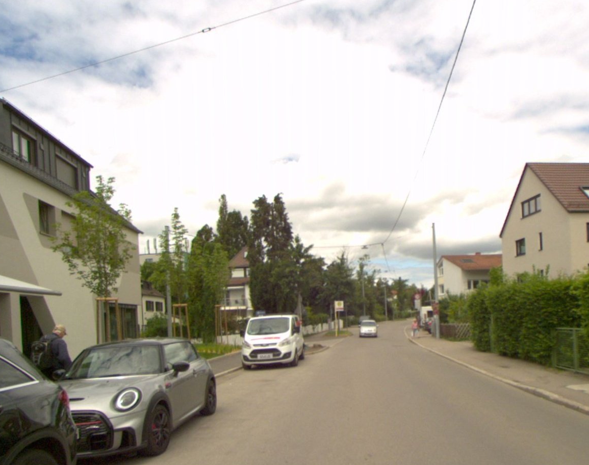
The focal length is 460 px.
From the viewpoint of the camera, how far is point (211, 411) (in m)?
7.91

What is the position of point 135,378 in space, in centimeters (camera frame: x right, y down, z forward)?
(-252, 235, 743)

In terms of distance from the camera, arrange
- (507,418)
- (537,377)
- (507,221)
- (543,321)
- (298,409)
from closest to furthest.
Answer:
1. (507,418)
2. (298,409)
3. (537,377)
4. (543,321)
5. (507,221)

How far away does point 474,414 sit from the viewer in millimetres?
7431

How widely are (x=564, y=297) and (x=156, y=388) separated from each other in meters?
11.4

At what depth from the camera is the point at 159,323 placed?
141ft

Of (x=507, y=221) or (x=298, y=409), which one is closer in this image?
(x=298, y=409)

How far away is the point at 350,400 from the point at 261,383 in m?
4.21

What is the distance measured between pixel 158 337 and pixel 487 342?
2995 cm

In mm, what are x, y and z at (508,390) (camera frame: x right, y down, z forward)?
(5162, 3725, 10165)

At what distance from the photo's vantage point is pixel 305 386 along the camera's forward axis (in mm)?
11550

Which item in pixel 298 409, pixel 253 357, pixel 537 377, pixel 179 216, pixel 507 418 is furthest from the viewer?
pixel 179 216

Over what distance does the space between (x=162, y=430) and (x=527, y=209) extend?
36.7 meters

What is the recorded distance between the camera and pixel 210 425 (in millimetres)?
7535

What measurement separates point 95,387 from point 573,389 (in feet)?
30.4

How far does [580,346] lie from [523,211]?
26593mm

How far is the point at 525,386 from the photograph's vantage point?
10390 mm

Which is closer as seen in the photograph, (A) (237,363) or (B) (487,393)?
(B) (487,393)

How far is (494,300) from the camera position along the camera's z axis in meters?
16.6

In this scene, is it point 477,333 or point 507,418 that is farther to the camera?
point 477,333

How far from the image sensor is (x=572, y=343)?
478 inches

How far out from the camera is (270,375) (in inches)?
586

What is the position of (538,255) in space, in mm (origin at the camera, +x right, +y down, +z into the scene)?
(18430, 1652, 33483)
